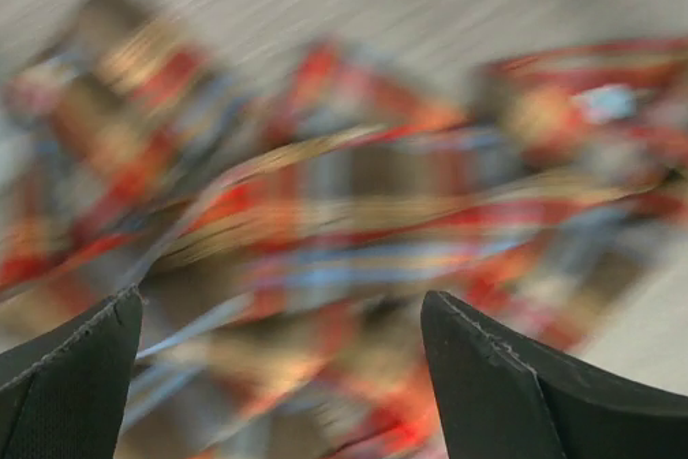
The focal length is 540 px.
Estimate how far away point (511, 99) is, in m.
0.367
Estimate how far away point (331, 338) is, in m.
0.312
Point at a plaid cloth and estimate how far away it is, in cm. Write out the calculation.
Pixel: (280, 227)
Edge pixels: (12, 221), (632, 284)
Apparent span = sqrt((632 - 12)^2 + (284 - 221)^2) = 623 px
True span ≈ 42.2 cm
Depth = focal length * true span / apparent span = 540 * 42.2 / 623 = 36.6 cm
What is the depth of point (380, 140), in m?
0.365
